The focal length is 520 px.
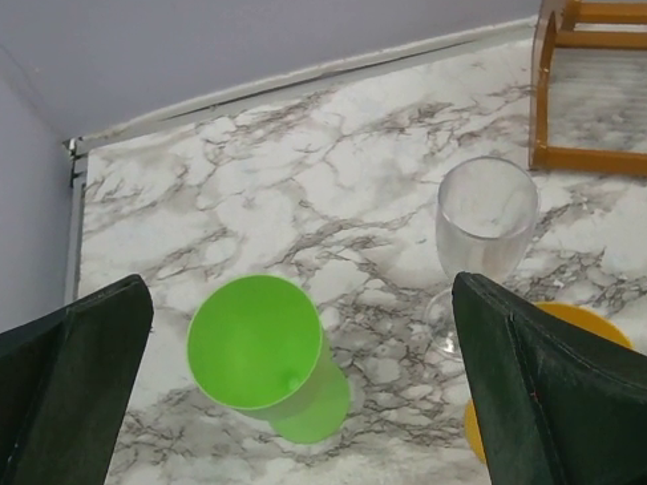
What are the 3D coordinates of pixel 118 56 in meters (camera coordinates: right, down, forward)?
(-0.234, -0.213, 0.585)

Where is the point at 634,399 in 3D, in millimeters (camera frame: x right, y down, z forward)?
(39, 19, 65)

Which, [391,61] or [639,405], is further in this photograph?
[391,61]

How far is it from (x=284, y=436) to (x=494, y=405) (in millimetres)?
352

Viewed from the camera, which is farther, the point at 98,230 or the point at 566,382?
the point at 98,230

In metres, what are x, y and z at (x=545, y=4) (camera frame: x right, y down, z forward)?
(0.224, -0.240, 0.512)

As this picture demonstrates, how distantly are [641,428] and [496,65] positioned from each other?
0.602 meters

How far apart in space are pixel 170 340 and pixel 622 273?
41.8 cm

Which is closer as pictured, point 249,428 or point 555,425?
point 555,425

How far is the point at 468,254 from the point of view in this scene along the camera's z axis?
0.949ft

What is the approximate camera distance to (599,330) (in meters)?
0.283

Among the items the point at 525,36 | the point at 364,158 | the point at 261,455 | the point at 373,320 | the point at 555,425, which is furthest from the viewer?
the point at 525,36

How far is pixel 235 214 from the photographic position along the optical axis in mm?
556

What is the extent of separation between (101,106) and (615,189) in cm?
58.9

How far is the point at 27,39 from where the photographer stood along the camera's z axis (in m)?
0.546

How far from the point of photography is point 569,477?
3.26 inches

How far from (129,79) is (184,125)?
3.26 inches

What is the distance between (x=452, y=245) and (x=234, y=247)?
0.963 ft

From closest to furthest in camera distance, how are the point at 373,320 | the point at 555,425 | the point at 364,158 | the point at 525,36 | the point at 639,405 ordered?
1. the point at 639,405
2. the point at 555,425
3. the point at 373,320
4. the point at 364,158
5. the point at 525,36

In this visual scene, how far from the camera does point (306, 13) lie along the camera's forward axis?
0.581 meters

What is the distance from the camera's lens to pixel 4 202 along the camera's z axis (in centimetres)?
53.0

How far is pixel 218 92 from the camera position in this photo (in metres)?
0.648

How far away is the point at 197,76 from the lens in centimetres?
62.8
